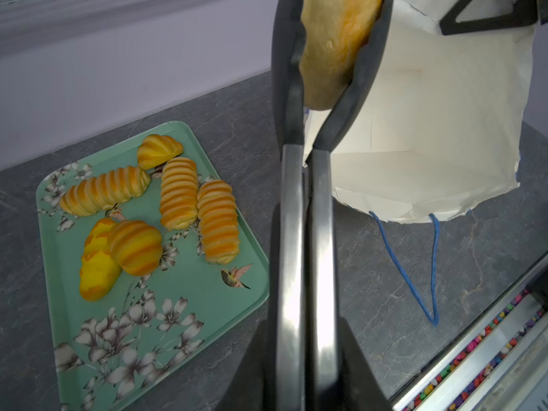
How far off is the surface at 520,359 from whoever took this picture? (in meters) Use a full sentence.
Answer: The camera is separated from the surface at 520,359 by 0.297 m.
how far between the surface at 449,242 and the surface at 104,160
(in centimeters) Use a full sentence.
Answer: The surface at 449,242 and the surface at 104,160 sit about 71.6 cm from each other.
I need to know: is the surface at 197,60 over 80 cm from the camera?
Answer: no
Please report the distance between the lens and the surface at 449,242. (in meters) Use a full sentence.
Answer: In this image, the depth of the surface at 449,242 is roughly 0.383 m.
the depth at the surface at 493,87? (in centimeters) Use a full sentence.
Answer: The surface at 493,87 sits 24.2 cm from the camera.
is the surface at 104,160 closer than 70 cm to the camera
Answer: yes
